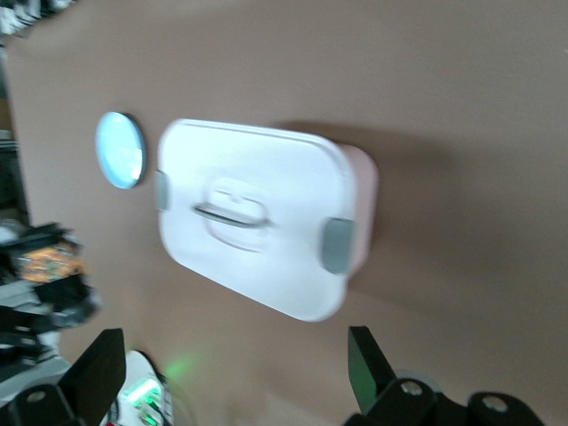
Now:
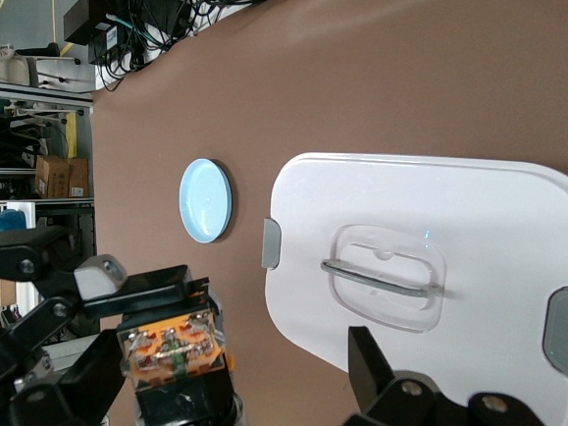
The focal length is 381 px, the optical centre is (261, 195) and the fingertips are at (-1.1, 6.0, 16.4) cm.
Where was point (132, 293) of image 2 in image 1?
[24, 238]
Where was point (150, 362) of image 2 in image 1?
[39, 272]
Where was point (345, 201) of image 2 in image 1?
[211, 159]
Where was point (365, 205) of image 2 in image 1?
[223, 162]
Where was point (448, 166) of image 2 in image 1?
[270, 135]
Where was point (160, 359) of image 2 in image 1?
[44, 270]
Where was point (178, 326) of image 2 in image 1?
[52, 254]
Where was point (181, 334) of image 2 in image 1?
[55, 257]
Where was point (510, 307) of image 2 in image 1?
[304, 232]
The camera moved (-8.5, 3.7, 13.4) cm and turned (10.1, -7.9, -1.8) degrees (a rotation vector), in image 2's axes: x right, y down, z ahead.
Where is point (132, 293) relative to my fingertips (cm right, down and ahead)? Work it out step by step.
In image 1: (24, 238)
Lens distortion: too large to triangulate
Estimated depth ≈ 15.2 cm
Right of the camera = (x - centre x) · depth / focal length = (132 - 261) · 15.2 / 381 = -5.1 cm
Down from the camera = (y - centre y) · depth / focal length = (293 - 195) · 15.2 / 381 = 3.9 cm
Offset = (right, down, depth) - fingertips = (-5.1, 3.9, 15.2) - (-1.1, 6.0, 16.4) = (-4.0, -2.1, -1.2) cm
If I closed now, would that point be between the fingertips? no
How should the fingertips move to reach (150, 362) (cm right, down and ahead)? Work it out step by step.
In image 1: (39, 272)
Lens distortion: too large to triangulate
Estimated depth ≈ 14.5 cm
Right of the camera = (x - centre x) · depth / focal length = (150 - 261) · 14.5 / 381 = -4.2 cm
Down from the camera = (y - centre y) · depth / focal length = (362 - 195) · 14.5 / 381 = 6.4 cm
Offset = (right, down, depth) - fingertips = (-4.2, 6.4, 14.5) - (-1.1, 6.0, 16.4) = (-3.1, 0.4, -1.9) cm
If I closed now, would that point be between the fingertips? maybe
